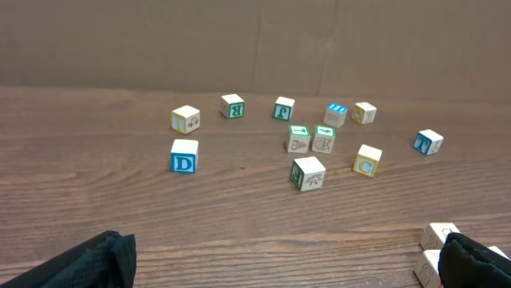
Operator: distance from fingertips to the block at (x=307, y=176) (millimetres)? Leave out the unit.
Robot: 281
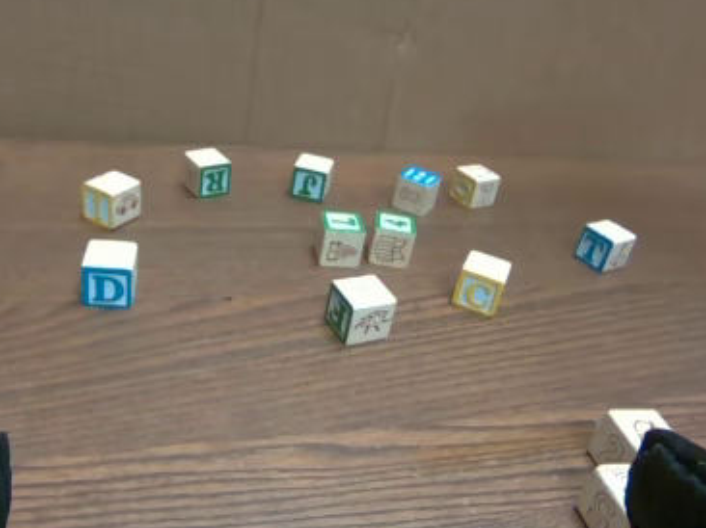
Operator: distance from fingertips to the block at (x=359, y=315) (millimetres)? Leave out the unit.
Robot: 281
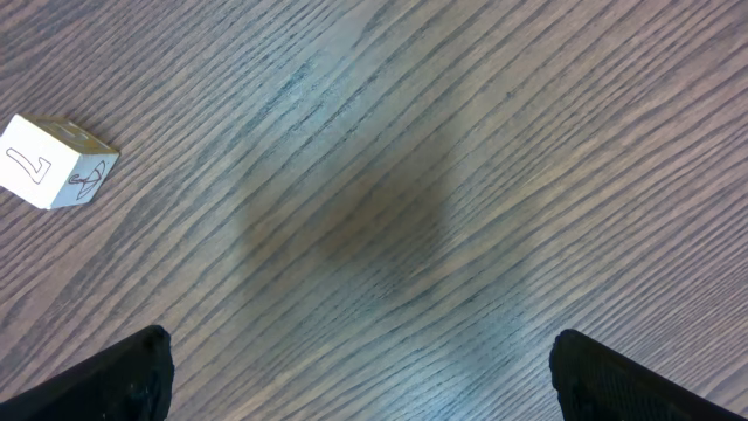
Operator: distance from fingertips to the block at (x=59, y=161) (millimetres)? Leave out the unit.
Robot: 158
